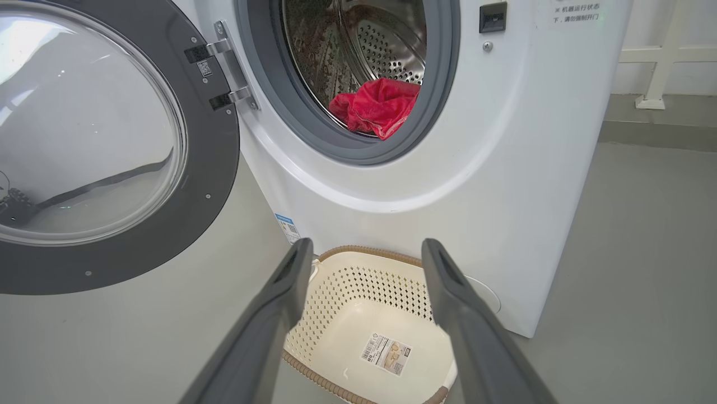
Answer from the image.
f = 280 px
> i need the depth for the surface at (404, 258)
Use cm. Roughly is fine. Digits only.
48
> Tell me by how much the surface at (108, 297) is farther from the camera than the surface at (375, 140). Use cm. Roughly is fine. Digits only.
37
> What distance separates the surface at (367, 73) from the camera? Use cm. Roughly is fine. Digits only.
74
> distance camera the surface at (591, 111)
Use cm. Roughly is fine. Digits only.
22
